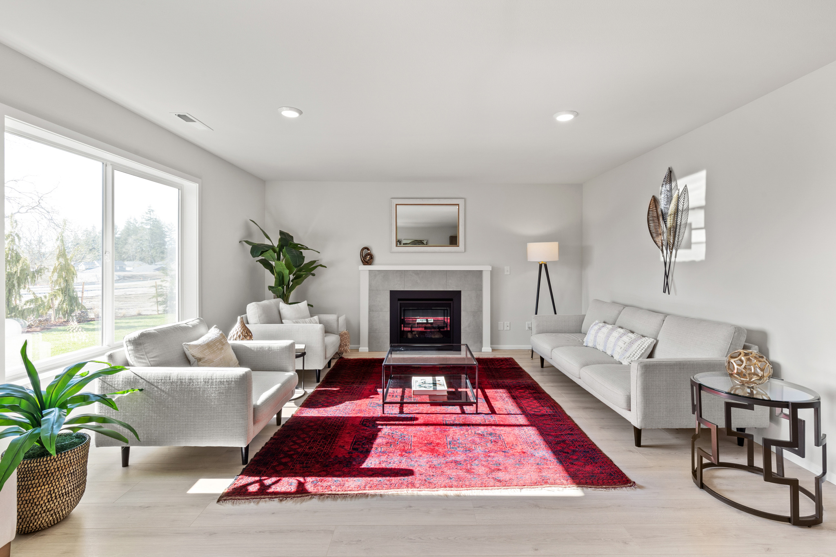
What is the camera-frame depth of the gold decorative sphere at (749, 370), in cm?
218.0
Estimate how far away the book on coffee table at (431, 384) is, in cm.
351.2
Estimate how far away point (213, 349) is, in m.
2.856
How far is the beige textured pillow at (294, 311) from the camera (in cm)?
475.4
